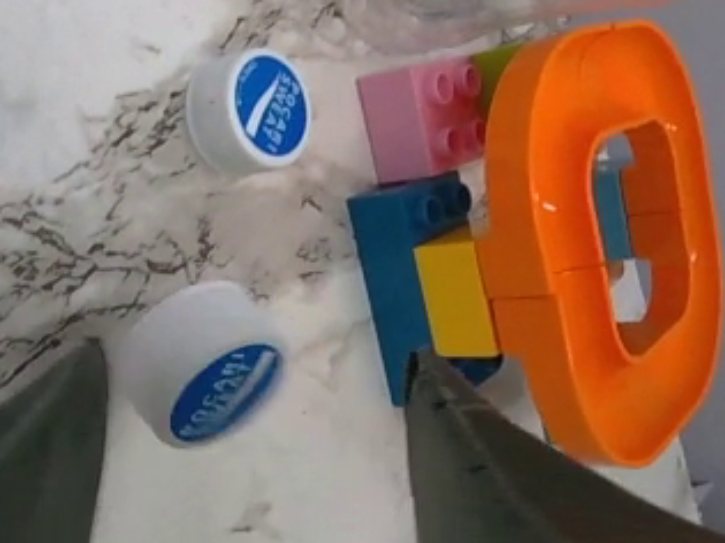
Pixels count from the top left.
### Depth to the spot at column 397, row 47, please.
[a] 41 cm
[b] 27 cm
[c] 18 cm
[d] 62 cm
b

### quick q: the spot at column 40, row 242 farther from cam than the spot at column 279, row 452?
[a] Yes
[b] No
b

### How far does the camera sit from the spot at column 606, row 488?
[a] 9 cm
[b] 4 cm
a

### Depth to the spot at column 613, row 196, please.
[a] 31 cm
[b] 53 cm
a

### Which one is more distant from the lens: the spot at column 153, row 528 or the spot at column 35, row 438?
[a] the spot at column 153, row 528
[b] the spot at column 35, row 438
a

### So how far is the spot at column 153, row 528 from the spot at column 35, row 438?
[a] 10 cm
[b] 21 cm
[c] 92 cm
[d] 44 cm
a

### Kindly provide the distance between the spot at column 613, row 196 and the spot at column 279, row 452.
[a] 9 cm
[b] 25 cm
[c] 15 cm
c

